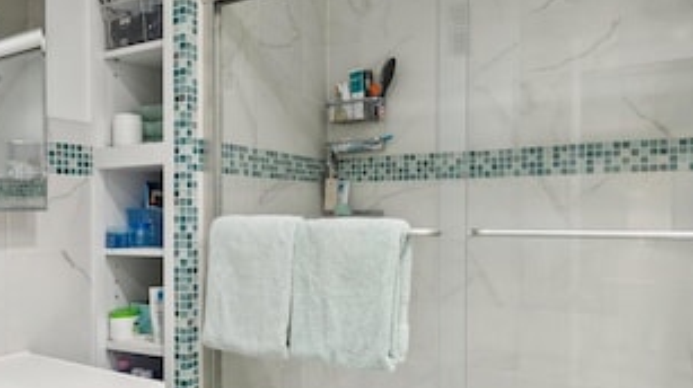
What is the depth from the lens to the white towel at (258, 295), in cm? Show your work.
Edges: (256, 215), (240, 354)
Physical span across the line of sight ≈ 36.7 cm
Apparent span = √((256 − 240)² + (354 − 215)²) = 140 px
Focal length ≈ 590 px
Depth = focal length × physical span / apparent span = 590 × 36.7 / 140 = 154.7 cm
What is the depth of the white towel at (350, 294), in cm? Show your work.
Edges: (350, 217), (350, 367)
Physical span across the line of sight ≈ 35.8 cm
Apparent span = 367 − 217 = 150 px
Depth = focal length × physical span / apparent span = 590 × 35.8 / 150 = 140.8 cm
